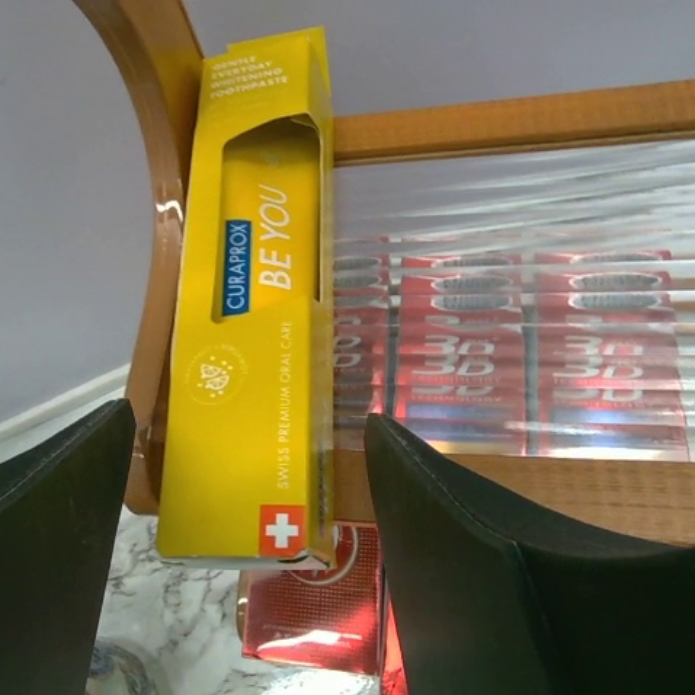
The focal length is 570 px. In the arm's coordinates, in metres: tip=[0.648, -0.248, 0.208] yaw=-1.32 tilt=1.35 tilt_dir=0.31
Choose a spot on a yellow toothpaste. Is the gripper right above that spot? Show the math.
Yellow toothpaste: at (247, 473)
Going straight down, the gripper lands at: (241, 427)
Gap right in the image ≈ 0.003 m
Gap up in the image ≈ -0.013 m
Image right, in the arm's axes = (cos(yaw), sin(yaw)) = (cos(-1.32), sin(-1.32)) = (0.248, -0.969)
Image up, in the arm's axes = (-sin(yaw), cos(yaw)) = (0.969, 0.248)
Move = gap right × image right + gap up × image up = 0.003 × (0.248, -0.969) + (-0.013) × (0.969, 0.248) = (-0.012, -0.006) m
Target = tip + move = (0.648, -0.248) + (-0.012, -0.006) = (0.636, -0.254) m
Length of the move = √((-0.012)² + (-0.006)²) = 0.013 m
Lined up (within 0.02 m)? 0.013 < 0.02, so yes
